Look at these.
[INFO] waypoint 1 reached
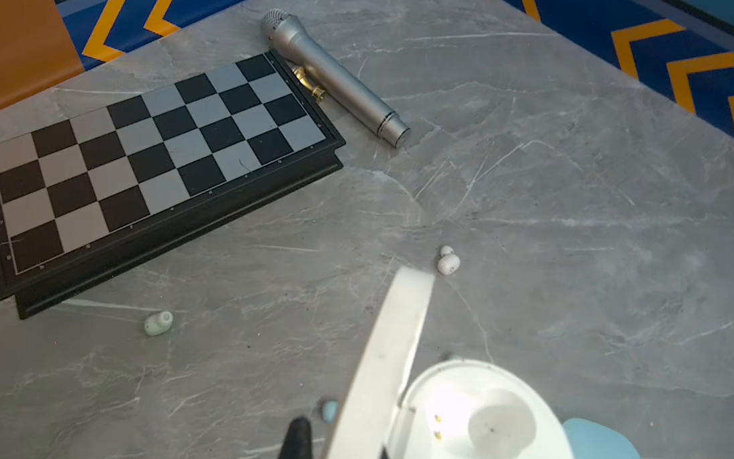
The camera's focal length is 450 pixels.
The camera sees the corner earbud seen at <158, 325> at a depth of 361 millimetres.
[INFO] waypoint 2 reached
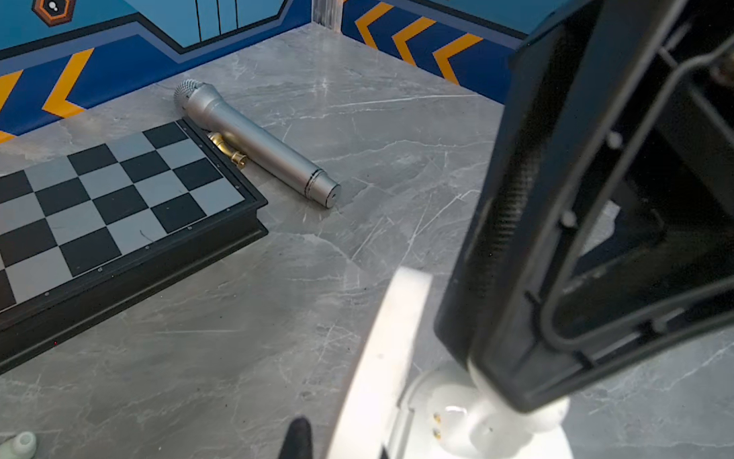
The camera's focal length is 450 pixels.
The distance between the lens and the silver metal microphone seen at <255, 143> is 467 millimetres.
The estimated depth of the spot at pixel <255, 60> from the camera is 653 millimetres.
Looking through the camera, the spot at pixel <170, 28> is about 588 millimetres away.
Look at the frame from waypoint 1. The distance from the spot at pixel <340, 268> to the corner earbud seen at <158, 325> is 161 millimetres.
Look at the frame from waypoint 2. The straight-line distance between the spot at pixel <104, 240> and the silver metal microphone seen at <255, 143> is 179 millimetres.
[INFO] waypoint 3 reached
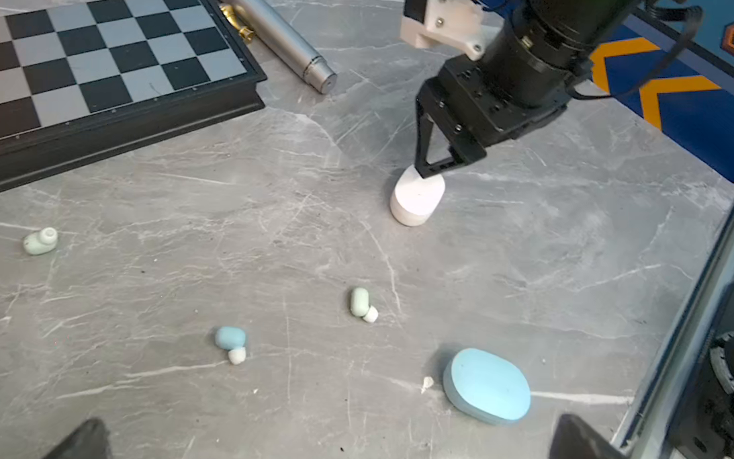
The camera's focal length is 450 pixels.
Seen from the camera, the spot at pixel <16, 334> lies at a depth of 297 millimetres.
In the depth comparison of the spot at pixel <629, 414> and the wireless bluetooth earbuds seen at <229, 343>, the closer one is the wireless bluetooth earbuds seen at <229, 343>.
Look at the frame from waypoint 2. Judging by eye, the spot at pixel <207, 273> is 382 millimetres from the camera.
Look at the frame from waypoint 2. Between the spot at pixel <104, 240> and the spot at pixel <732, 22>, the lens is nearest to the spot at pixel <732, 22>.
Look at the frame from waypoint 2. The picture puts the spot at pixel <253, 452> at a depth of 297 millimetres.
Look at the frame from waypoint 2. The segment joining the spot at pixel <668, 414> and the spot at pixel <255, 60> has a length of 607 millimetres.
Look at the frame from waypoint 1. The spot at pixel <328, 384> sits 372 millimetres from the camera.
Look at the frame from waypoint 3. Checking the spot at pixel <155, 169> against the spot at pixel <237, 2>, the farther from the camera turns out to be the spot at pixel <237, 2>.
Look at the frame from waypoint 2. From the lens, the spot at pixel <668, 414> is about 364 millimetres away.
